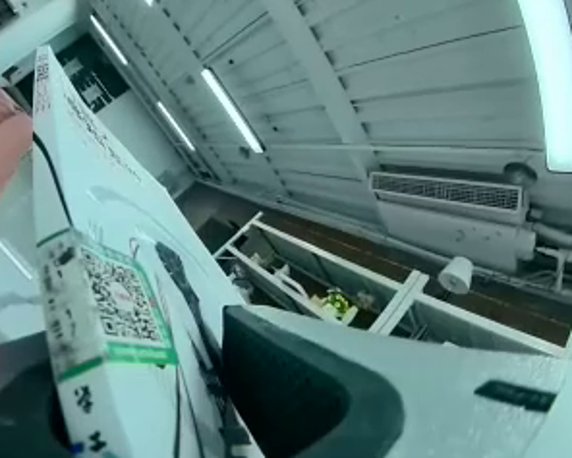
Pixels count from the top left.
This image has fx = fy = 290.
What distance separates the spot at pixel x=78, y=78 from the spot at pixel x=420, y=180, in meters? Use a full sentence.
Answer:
The distance from the spot at pixel x=78, y=78 to the spot at pixel x=420, y=180 is 4.70 m.
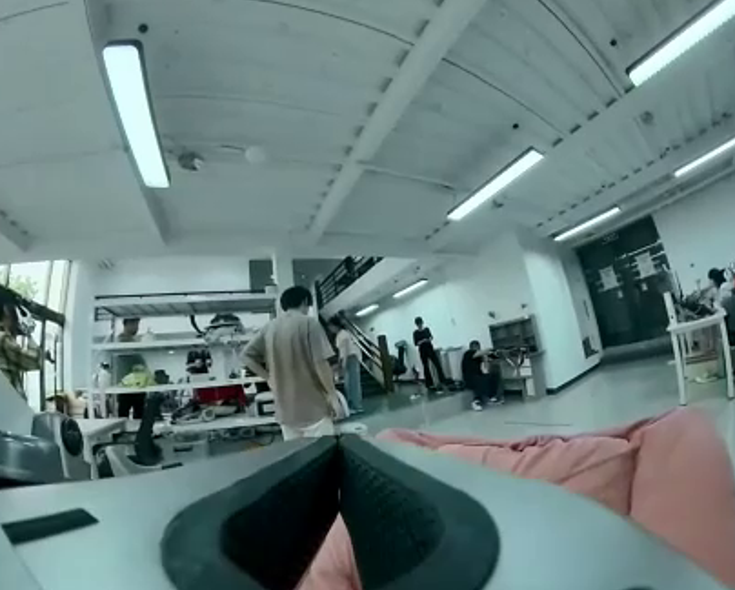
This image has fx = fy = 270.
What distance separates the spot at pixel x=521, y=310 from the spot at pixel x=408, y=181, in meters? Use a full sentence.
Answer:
The distance from the spot at pixel x=521, y=310 to the spot at pixel x=408, y=181 is 2.78 m.
